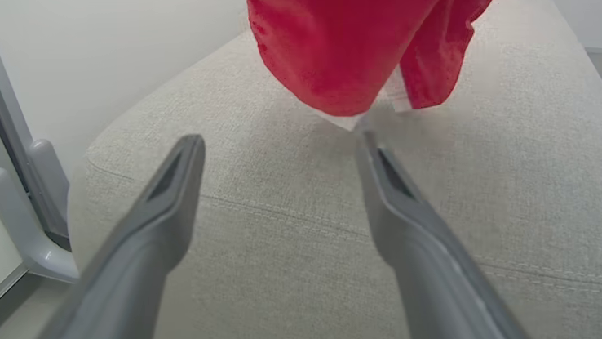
point-to-point distance the point at (127, 138)–the point at (427, 113) (cm) ... 30
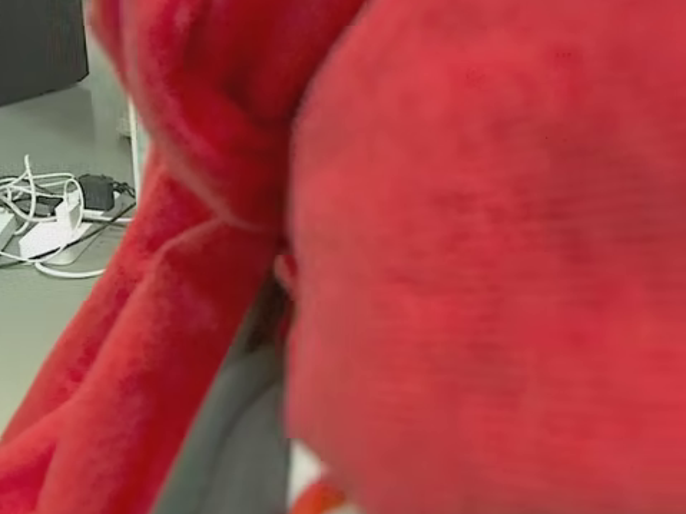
point-to-point distance the point at (3, 103)–the point at (50, 109) (cm) ... 13
